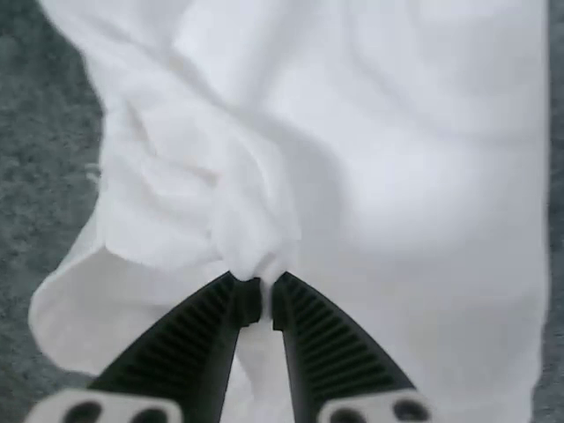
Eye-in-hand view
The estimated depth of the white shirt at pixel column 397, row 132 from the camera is thirteen centimetres.
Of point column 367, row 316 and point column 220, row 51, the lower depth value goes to point column 220, row 51.
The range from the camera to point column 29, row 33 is thirteen centimetres.
